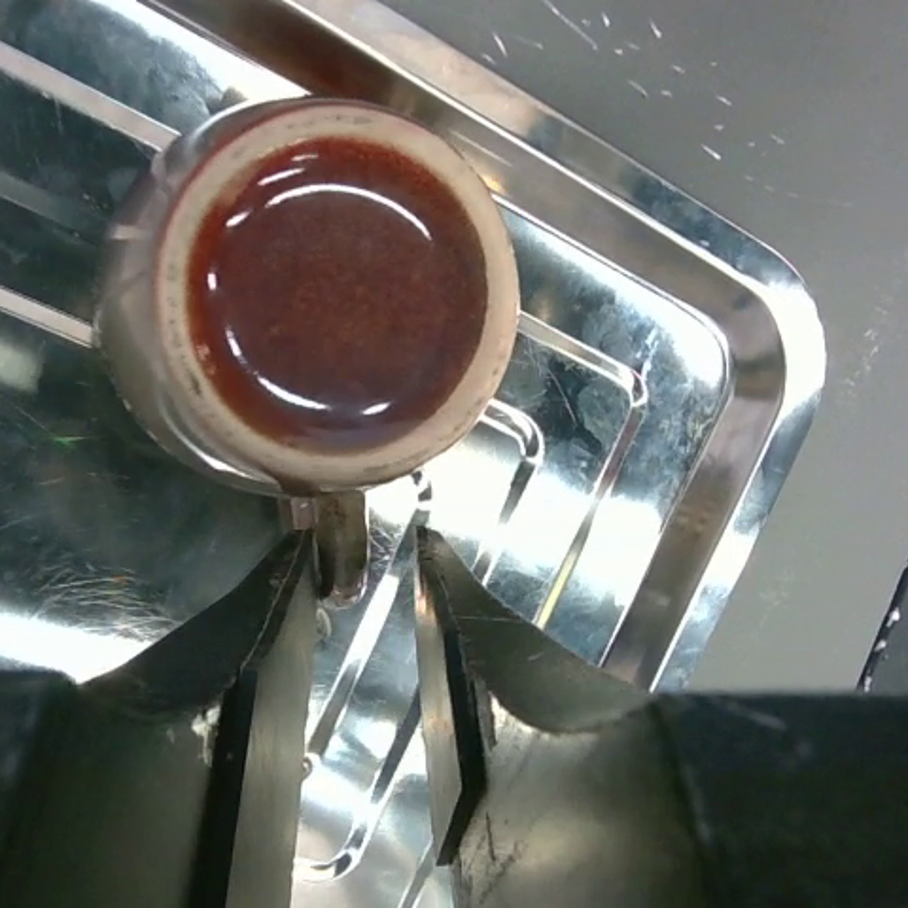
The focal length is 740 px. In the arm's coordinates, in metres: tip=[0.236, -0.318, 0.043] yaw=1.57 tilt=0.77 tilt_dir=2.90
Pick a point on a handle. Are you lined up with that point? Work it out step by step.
Handle: at (339, 536)
Spot straight below the gripper: (362, 550)
Error right in the picture: about -0.006 m
Error up in the picture: about 0.006 m
Picture right, in the arm's axes = (cos(yaw), sin(yaw)) = (cos(1.57), sin(1.57)) = (0.001, 1.000)
Picture up, in the arm's axes = (-sin(yaw), cos(yaw)) = (-1.000, 0.001)
Move = error right * picture right + error up * picture up = -0.006 * (0.001, 1.000) + 0.006 * (-1.000, 0.001) = (-0.006, -0.006) m
Target = tip + move = (0.236, -0.318) + (-0.006, -0.006) = (0.230, -0.324) m
Distance to move = sqrt((-0.006)^2 + (-0.006)^2) = 0.008 m
Lined up (within 0.02 m)? 0.008 < 0.02, so yes
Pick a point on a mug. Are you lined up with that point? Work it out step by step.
Mug: at (331, 284)
Spot straight below the gripper: (362, 550)
Error right in the picture: about -0.014 m
Error up in the picture: about 0.048 m
Picture right, in the arm's axes = (cos(yaw), sin(yaw)) = (cos(1.57), sin(1.57)) = (0.001, 1.000)
Picture up, in the arm's axes = (-sin(yaw), cos(yaw)) = (-1.000, 0.001)
Move = error right * picture right + error up * picture up = -0.014 * (0.001, 1.000) + 0.048 * (-1.000, 0.001) = (-0.048, -0.014) m
Target = tip + move = (0.236, -0.318) + (-0.048, -0.014) = (0.188, -0.332) m
Distance to move = sqrt((-0.048)^2 + (-0.014)^2) = 0.050 m
Lined up (within 0.02 m)? 0.050 >= 0.02, so no
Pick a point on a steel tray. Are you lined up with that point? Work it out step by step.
Steel tray: at (687, 436)
Spot straight below the gripper: (362, 550)
Error right in the picture: about 0.096 m
Error up in the picture: about 0.018 m
Picture right, in the arm's axes = (cos(yaw), sin(yaw)) = (cos(1.57), sin(1.57)) = (0.001, 1.000)
Picture up, in the arm's axes = (-sin(yaw), cos(yaw)) = (-1.000, 0.001)
Move = error right * picture right + error up * picture up = 0.096 * (0.001, 1.000) + 0.018 * (-1.000, 0.001) = (-0.018, 0.096) m
Target = tip + move = (0.236, -0.318) + (-0.018, 0.096) = (0.218, -0.222) m
Distance to move = sqrt((-0.018)^2 + 0.096^2) = 0.098 m
Lined up (within 0.02 m)? 0.098 >= 0.02, so no
